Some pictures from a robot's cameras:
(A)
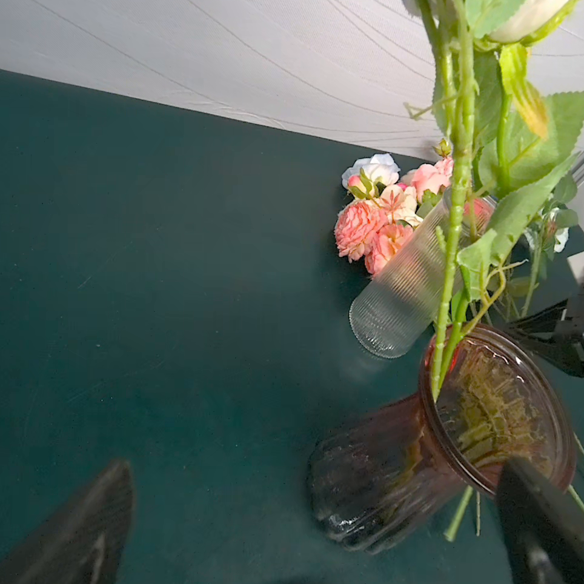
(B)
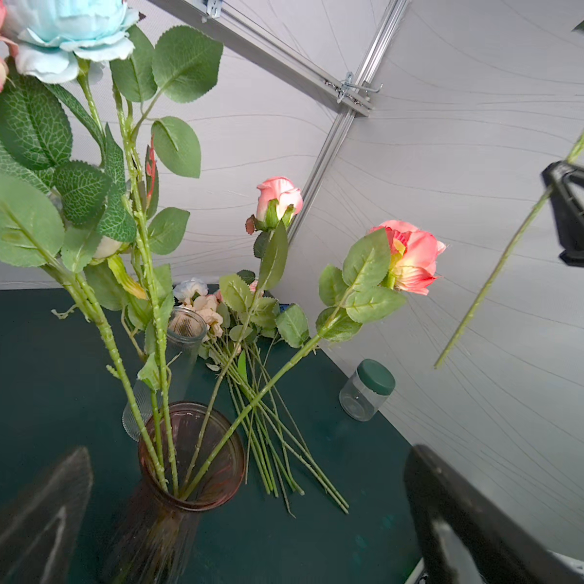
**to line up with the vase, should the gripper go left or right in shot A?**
Right.

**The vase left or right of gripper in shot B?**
Left.

